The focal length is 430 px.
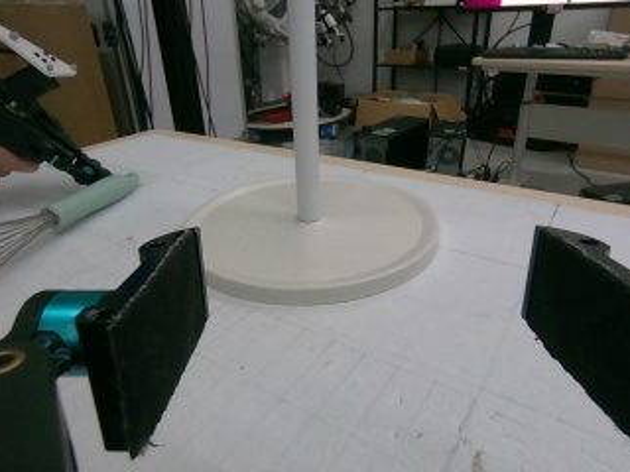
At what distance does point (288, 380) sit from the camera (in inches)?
8.47

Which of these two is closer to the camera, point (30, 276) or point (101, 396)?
point (101, 396)

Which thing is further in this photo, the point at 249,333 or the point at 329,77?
the point at 329,77

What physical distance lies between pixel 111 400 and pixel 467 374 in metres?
0.189

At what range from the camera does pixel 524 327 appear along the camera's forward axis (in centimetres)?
24.1

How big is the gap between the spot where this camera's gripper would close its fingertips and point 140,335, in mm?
58

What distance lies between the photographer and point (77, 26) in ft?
5.822

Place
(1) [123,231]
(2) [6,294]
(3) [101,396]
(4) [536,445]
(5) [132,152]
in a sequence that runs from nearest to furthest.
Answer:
(3) [101,396] → (4) [536,445] → (2) [6,294] → (1) [123,231] → (5) [132,152]

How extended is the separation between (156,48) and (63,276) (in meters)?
1.261

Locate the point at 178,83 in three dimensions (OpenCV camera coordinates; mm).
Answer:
(-440, -492, 1380)

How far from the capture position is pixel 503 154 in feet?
8.828

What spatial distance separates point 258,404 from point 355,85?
373.4 centimetres

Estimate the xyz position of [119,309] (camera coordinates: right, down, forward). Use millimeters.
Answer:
(-30, 11, 65)

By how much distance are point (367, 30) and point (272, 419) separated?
370.5 centimetres

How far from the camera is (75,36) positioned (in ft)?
5.836

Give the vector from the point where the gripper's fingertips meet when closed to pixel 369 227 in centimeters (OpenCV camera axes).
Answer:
(3.2, -1.3, 22.4)

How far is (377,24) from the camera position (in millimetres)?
3347

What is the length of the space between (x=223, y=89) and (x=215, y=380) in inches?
104.43

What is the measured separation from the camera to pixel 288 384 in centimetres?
21.3

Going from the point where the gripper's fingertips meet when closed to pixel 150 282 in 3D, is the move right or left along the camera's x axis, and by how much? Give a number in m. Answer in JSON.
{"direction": "left", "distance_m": 0.039}

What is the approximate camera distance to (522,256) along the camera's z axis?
310 mm

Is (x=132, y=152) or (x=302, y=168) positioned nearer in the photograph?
(x=302, y=168)

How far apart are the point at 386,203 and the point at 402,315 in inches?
5.50

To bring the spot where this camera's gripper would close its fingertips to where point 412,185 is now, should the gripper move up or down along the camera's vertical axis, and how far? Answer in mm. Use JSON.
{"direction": "up", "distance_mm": 58}

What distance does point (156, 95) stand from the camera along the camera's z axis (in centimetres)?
145.3

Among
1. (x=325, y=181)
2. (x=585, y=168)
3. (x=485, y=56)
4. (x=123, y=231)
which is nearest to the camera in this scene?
(x=123, y=231)

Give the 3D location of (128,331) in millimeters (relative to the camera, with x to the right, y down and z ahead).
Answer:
(-29, 15, 66)
